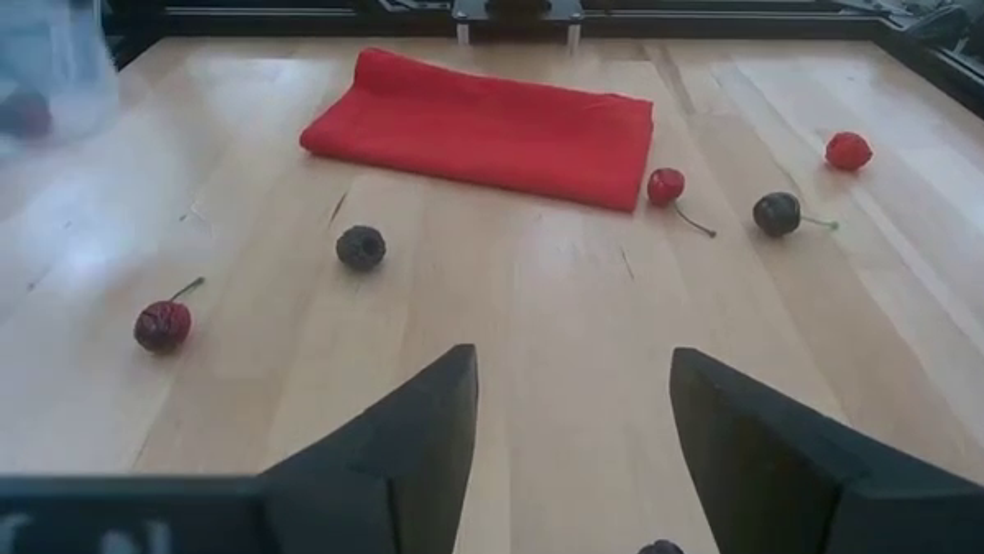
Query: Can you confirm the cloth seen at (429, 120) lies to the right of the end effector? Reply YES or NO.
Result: NO
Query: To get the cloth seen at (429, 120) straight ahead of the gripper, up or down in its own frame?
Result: Move up.
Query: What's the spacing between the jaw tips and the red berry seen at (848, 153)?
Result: I estimate 13.6 inches.
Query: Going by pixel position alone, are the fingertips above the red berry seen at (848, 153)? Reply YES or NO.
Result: NO.
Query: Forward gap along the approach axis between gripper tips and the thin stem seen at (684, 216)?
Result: I'd say 8.9 inches.
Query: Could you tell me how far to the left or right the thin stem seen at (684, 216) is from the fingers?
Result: Roughly 3.3 inches right.
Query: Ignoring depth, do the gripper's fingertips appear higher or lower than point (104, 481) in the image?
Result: In the image, the gripper's fingertips appear higher than point (104, 481).
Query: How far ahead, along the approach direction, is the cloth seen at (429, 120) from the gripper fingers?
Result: 12.0 inches from the fingertips.
